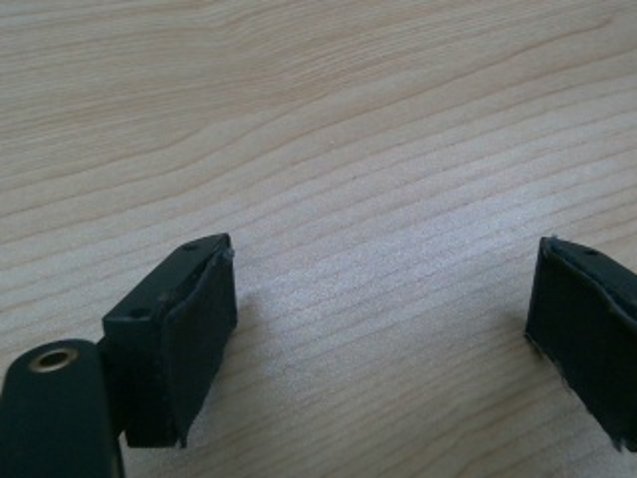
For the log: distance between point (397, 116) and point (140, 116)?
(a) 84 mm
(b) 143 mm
(a) 84 mm

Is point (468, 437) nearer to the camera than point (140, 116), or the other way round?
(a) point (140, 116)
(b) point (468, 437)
(b) point (468, 437)

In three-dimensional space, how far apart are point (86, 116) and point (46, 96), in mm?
18 mm

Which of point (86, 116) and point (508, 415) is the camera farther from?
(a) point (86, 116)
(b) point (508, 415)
(a) point (86, 116)

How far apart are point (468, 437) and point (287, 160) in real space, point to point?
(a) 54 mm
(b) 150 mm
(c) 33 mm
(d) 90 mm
(d) 90 mm

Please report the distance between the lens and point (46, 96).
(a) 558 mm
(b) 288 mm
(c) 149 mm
(c) 149 mm

